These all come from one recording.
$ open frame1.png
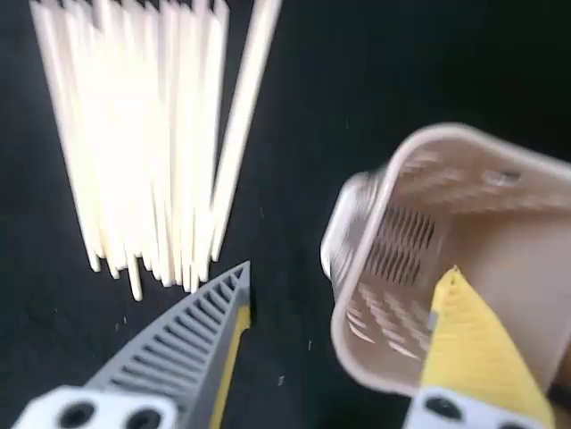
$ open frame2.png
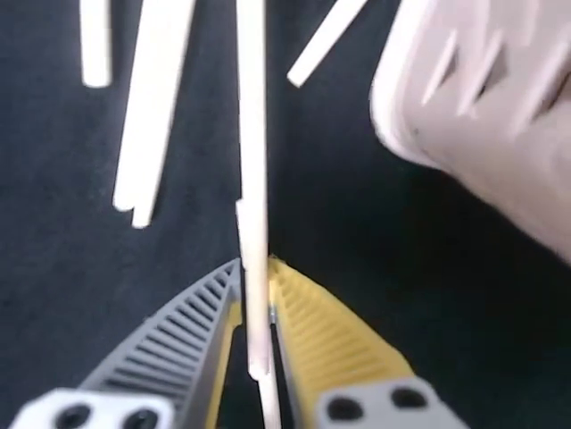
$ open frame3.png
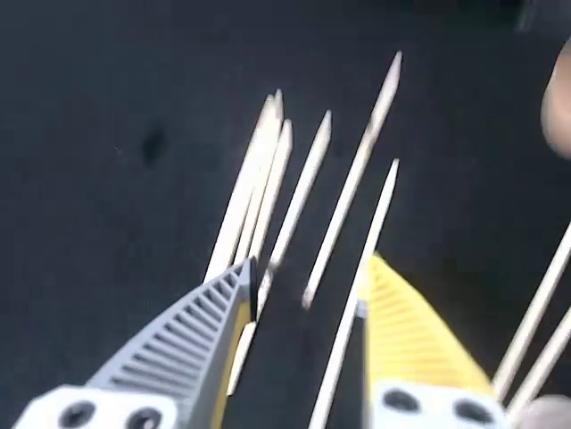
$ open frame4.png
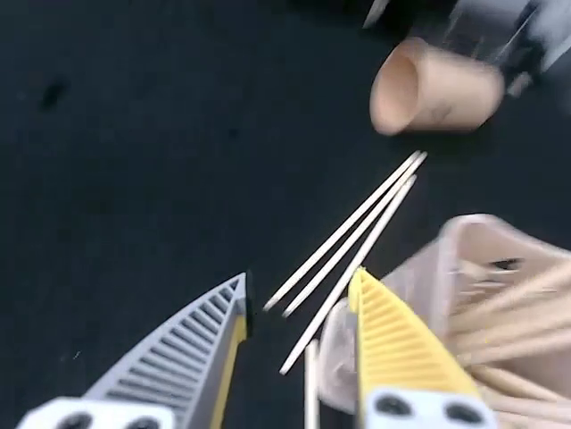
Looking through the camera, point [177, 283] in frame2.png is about 14 centimetres away.
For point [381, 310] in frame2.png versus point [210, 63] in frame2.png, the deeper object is point [381, 310] in frame2.png.
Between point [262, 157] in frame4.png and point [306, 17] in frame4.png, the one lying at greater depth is point [306, 17] in frame4.png.
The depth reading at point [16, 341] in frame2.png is 15 centimetres.
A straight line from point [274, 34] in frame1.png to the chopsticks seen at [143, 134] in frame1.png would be 13 centimetres long.
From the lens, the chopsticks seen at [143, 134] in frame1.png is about 31 centimetres away.
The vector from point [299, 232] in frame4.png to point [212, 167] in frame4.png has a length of 8 centimetres.
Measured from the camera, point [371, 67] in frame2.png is 12 centimetres away.
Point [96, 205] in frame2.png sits 13 centimetres from the camera.
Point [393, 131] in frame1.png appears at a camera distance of 29 centimetres.
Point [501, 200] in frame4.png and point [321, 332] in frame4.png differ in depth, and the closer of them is point [321, 332] in frame4.png.
